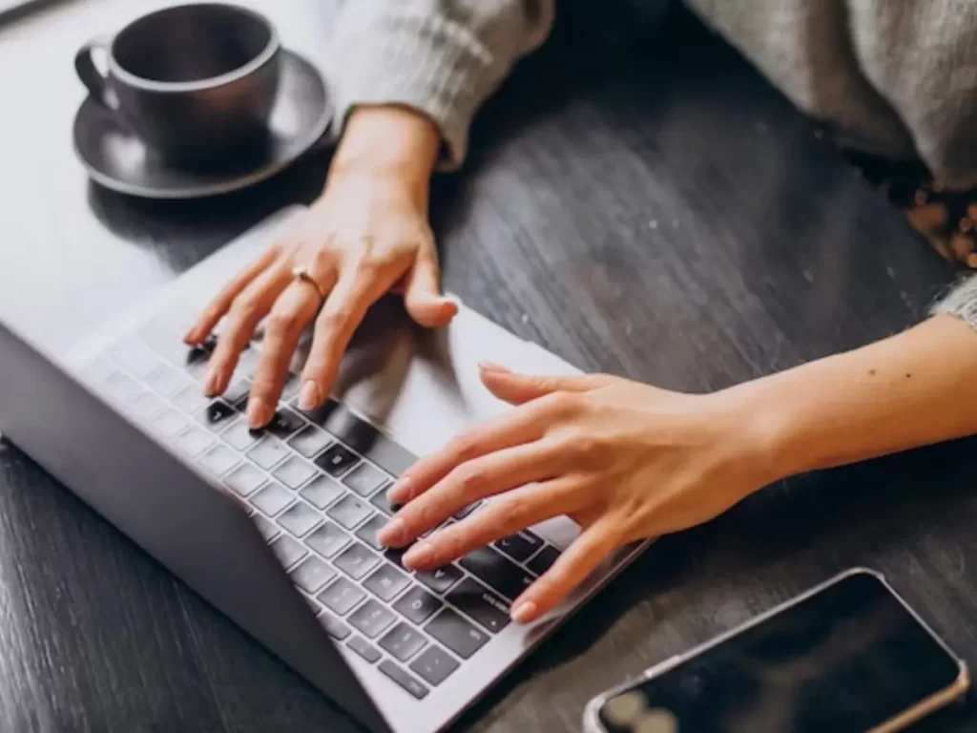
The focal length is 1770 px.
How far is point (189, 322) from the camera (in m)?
0.936
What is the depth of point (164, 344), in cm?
92.3
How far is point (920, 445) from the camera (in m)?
0.865
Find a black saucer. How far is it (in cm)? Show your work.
Location: (172, 181)
Opposite edges: (86, 168), (330, 115)
Span in the image = sqrt((330 - 86)^2 + (168 - 115)^2) = 250 px
Real span ≈ 14.6 cm
Distance = focal length * real span / span in the image = 1770 * 14.6 / 250 = 103.4 cm
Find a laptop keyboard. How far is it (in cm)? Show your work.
Location: (323, 508)
Opposite edges: (120, 340), (488, 641)
Span in the image = sqrt((488 - 120)^2 + (641 - 340)^2) = 475 px
Real span ≈ 22.6 cm
Distance = focal length * real span / span in the image = 1770 * 22.6 / 475 = 84.2 cm
